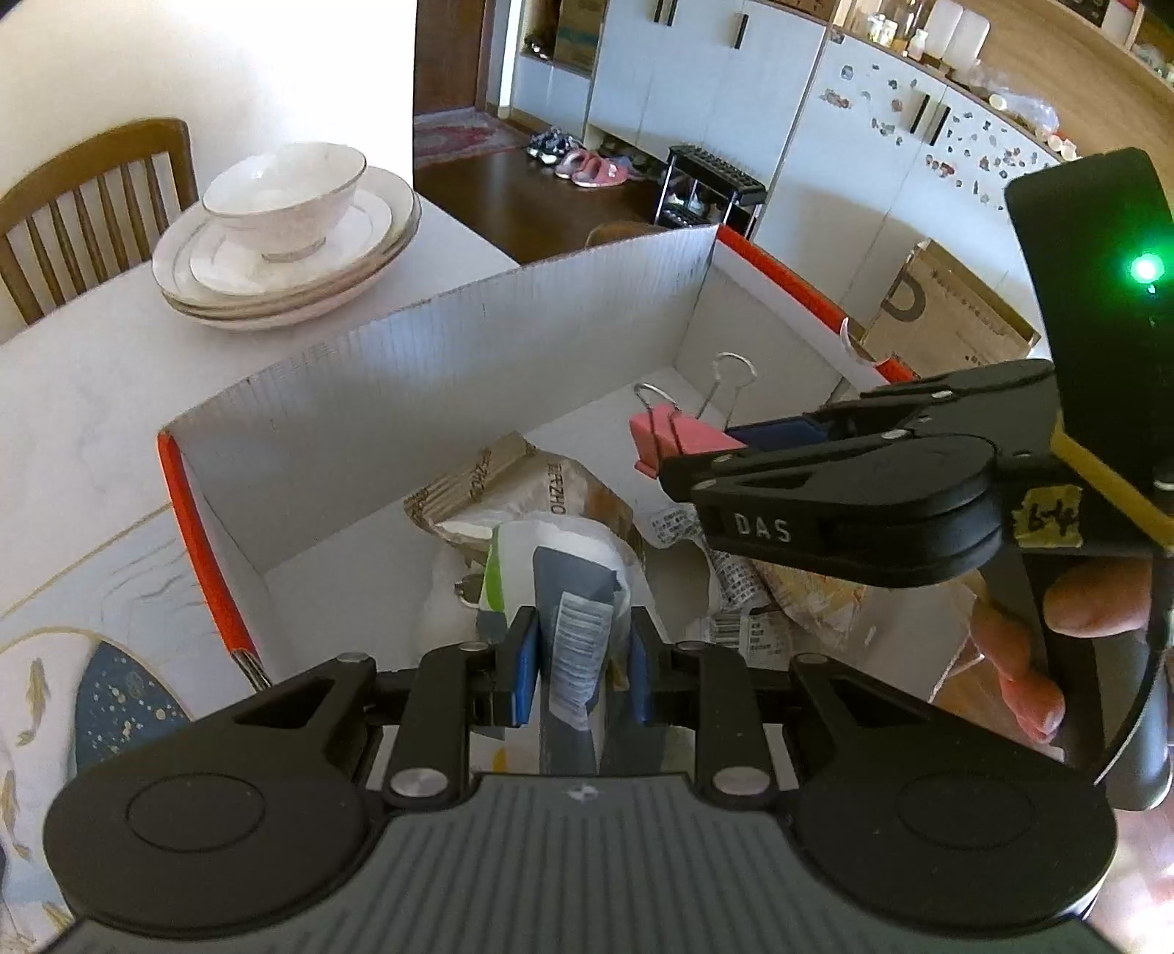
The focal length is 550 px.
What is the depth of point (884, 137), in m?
1.19
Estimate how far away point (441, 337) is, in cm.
21.5
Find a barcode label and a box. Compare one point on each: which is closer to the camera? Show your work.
Barcode label: at (585, 621), depth: about 12.6 cm
Box: at (939, 319), depth: about 124.8 cm
Compare the depths: 12.6 < 124.8
Answer: barcode label
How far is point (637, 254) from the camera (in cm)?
25.8
